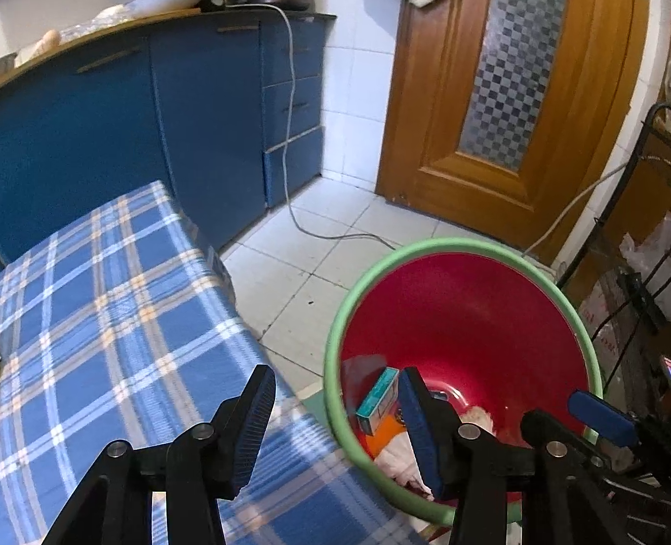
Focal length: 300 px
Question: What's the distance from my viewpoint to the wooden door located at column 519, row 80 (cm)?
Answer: 73.7 centimeters

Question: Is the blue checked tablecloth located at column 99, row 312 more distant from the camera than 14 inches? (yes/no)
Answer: no

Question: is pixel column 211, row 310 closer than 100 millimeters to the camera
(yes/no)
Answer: no

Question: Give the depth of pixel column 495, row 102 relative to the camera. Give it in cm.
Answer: 83.5 centimeters

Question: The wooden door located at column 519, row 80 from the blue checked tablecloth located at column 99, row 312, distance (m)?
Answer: 1.192 meters

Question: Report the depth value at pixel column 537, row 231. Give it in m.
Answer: 1.040 meters

